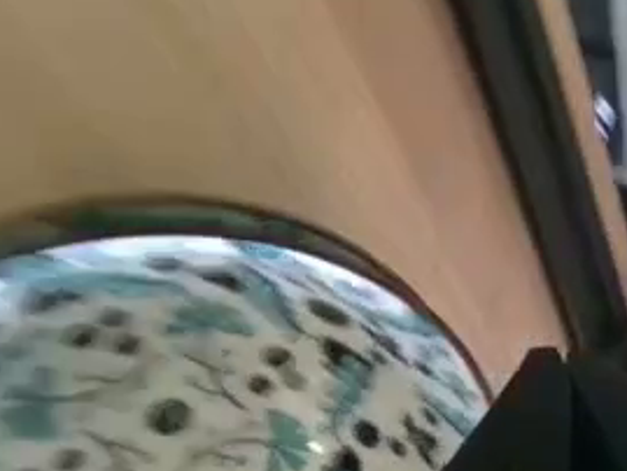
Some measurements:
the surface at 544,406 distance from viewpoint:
7.9 centimetres
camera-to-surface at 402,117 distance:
20.0 centimetres
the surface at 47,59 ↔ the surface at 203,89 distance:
3.1 centimetres
